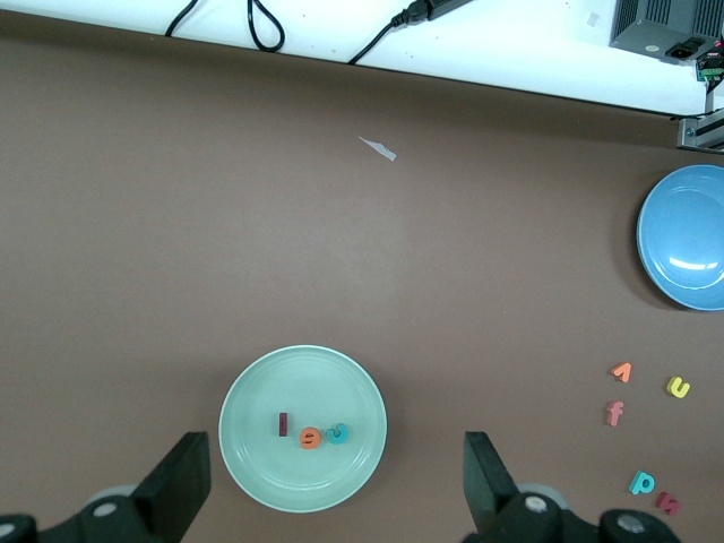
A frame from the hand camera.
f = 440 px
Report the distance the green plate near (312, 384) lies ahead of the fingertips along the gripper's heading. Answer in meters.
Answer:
0.373
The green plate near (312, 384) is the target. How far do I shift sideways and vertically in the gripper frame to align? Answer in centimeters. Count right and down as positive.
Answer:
(-5.6, 10.5)
